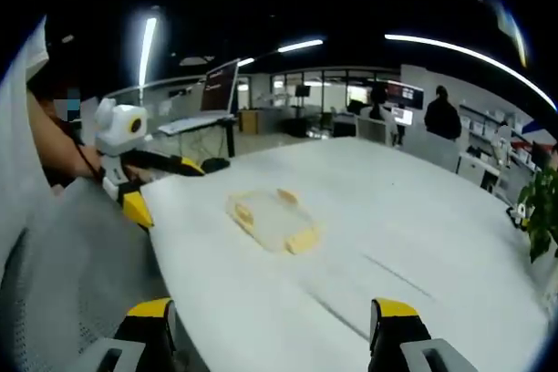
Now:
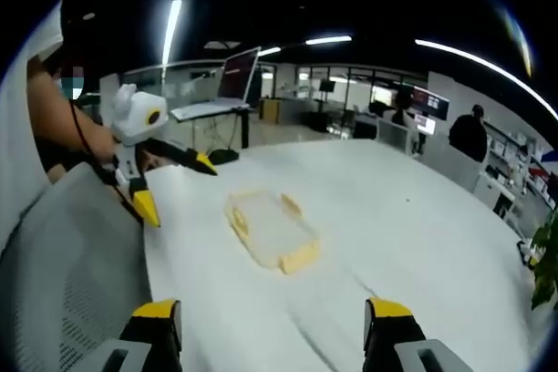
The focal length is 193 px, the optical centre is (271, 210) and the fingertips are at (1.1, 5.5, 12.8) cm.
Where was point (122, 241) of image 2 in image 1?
[128, 244]
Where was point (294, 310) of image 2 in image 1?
[305, 284]
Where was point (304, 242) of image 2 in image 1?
[305, 227]
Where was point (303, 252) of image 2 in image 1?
[305, 235]
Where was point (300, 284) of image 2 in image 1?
[308, 261]
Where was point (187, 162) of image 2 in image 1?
[176, 170]
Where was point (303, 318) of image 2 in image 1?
[315, 289]
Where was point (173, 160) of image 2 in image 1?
[163, 170]
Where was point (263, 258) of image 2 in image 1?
[269, 244]
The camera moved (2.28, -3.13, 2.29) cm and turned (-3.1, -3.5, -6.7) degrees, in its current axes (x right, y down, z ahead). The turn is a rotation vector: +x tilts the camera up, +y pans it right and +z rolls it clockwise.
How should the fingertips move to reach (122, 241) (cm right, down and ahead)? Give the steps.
Match in image 1: (128, 244)
Lens distortion: too large to triangulate
Estimated depth ≈ 23.5 cm
Right of the camera ≈ -23.4 cm
Down from the camera ≈ 4.8 cm
From the fingertips = (right, down, depth) − fingertips = (-23.4, 4.8, 23.5) − (1.1, 5.5, 12.8) = (-24.5, -0.7, 10.7) cm
Between the fingers? no
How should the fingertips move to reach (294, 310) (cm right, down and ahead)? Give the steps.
Match in image 1: (305, 284)
Lens distortion: too large to triangulate
Estimated depth ≈ 20.1 cm
Right of the camera ≈ 2.6 cm
Down from the camera ≈ 11.5 cm
From the fingertips = (right, down, depth) − fingertips = (2.6, 11.5, 20.1) − (1.1, 5.5, 12.8) = (1.5, 6.0, 7.3) cm
Between the fingers? no
